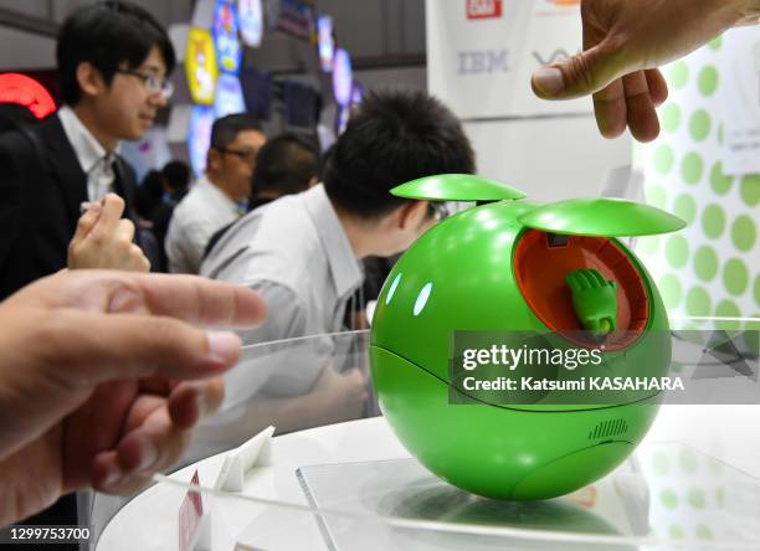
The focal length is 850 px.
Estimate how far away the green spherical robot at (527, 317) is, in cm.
66.1
